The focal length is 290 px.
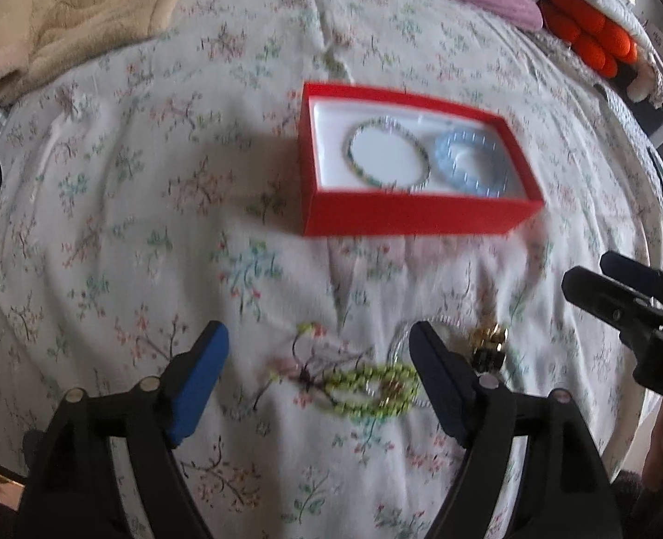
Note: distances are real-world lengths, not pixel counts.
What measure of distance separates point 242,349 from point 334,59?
0.283m

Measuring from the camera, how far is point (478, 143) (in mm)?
195

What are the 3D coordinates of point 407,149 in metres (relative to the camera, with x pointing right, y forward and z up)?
(0.054, 0.183, 0.083)

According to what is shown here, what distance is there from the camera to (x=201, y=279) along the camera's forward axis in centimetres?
16.6

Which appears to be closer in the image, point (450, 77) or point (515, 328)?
point (515, 328)

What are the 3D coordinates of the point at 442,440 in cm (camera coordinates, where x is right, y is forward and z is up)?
(7.8, 16.2, -12.0)

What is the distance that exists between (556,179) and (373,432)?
335 millimetres

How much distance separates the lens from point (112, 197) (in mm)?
178

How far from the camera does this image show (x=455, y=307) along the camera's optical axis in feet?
0.624

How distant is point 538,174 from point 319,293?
27.6 cm

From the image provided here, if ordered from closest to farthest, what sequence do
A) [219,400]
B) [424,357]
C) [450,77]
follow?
1. [424,357]
2. [219,400]
3. [450,77]

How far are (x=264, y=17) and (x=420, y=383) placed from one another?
38.9 centimetres

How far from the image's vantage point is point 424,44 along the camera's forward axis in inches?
10.32

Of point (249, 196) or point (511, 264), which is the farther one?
point (511, 264)

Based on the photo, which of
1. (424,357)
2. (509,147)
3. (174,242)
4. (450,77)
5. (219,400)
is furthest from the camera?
(450,77)

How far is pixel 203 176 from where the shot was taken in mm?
183

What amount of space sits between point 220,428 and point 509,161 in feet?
0.954

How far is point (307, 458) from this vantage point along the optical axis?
5.73 inches

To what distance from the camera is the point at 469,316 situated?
0.628 ft

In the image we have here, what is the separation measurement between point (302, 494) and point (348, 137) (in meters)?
0.232

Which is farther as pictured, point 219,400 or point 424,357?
point 219,400

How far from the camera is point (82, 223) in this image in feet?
0.578

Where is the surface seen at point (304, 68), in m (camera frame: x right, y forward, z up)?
(-0.024, 0.234, 0.201)
